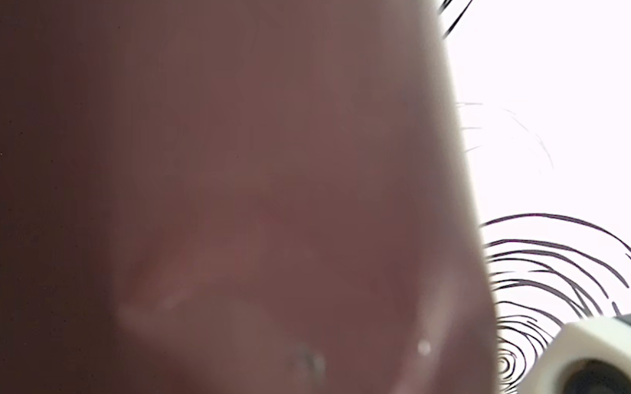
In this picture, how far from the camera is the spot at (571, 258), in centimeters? Roughly 63.6 centimeters.
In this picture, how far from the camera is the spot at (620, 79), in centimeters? Roughly 61.8 centimeters.
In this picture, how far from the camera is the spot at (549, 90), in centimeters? Roughly 62.6 centimeters.
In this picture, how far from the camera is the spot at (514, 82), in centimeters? Roughly 62.9 centimeters.
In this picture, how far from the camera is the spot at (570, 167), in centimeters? Roughly 62.9 centimeters.
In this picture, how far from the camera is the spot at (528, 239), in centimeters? Roughly 63.9 centimeters.
